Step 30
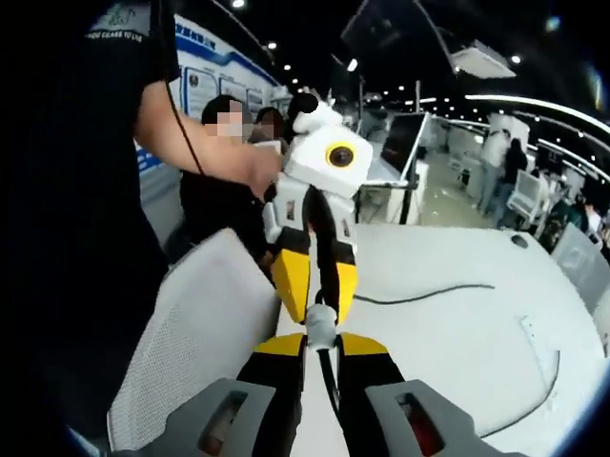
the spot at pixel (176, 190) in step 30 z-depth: 1.38 meters
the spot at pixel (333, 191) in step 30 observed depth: 0.19 meters
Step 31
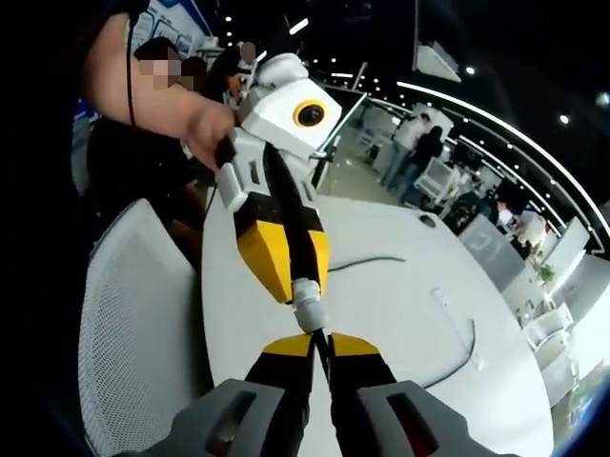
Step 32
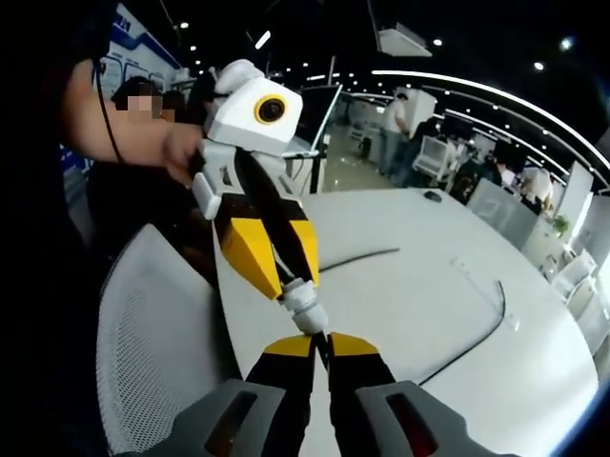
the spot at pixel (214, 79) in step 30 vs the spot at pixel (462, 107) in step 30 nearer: the spot at pixel (214, 79) in step 30
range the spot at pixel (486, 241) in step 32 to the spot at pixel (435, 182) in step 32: 2.28 meters
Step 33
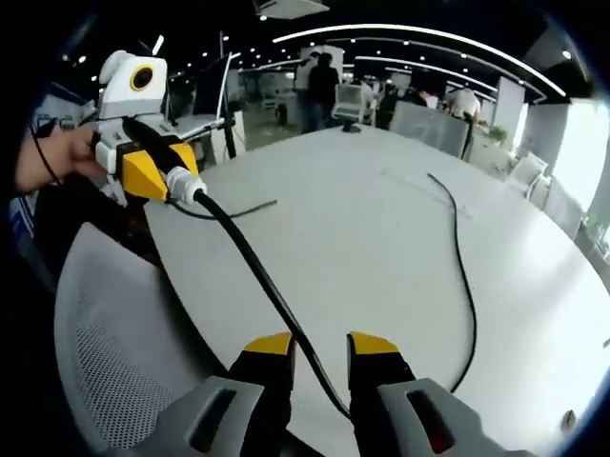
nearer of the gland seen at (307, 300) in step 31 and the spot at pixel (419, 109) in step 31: the gland seen at (307, 300) in step 31
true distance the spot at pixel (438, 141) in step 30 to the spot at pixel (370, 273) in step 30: 5.10 meters
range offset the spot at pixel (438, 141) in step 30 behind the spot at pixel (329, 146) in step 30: 3.73 meters
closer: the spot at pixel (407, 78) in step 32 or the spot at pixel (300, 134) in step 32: the spot at pixel (300, 134) in step 32
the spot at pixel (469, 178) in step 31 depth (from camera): 2.66 meters
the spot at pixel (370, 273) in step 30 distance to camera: 0.45 meters
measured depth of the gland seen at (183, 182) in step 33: 0.10 meters
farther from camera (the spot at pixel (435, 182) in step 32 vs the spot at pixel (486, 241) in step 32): the spot at pixel (435, 182) in step 32
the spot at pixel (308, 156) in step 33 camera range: 0.63 meters
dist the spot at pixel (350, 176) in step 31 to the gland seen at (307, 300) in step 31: 3.45 meters
